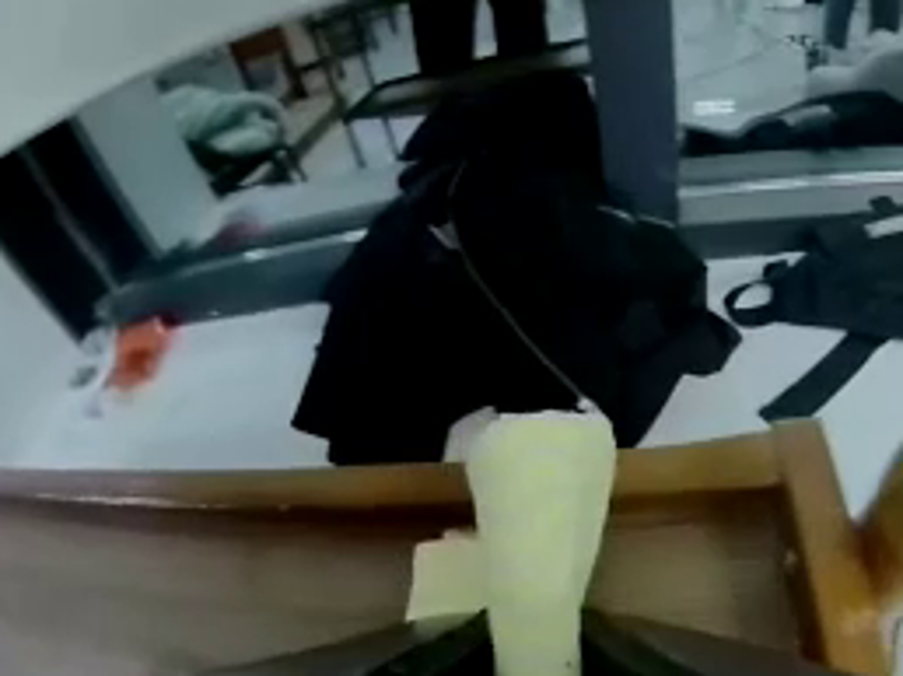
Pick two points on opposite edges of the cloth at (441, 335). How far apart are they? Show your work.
Real size: about 42.3 cm
Endpoints: (297, 428), (630, 215)
Size in pixels = sqrt((630 - 297)^2 + (428 - 215)^2) = 395 px
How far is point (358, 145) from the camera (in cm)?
124.4
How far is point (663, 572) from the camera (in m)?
0.11
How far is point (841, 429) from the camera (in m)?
0.45
